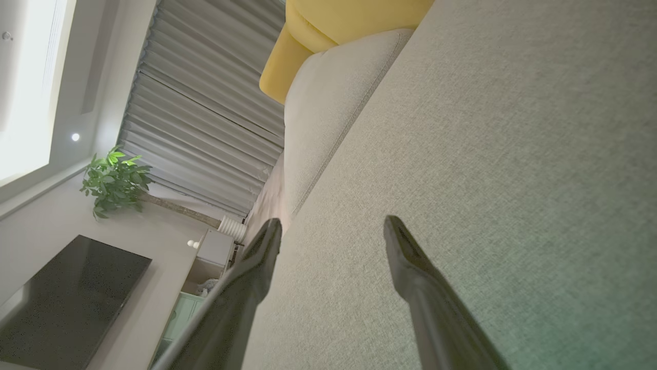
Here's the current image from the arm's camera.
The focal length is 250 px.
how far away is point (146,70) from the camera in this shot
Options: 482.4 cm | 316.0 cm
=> 316.0 cm
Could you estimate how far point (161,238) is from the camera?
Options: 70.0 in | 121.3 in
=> 121.3 in
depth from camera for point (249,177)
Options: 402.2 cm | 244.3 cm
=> 402.2 cm
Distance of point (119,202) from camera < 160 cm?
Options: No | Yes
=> No
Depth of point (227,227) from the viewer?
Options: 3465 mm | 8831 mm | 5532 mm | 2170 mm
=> 3465 mm
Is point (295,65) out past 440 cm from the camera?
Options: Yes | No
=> No
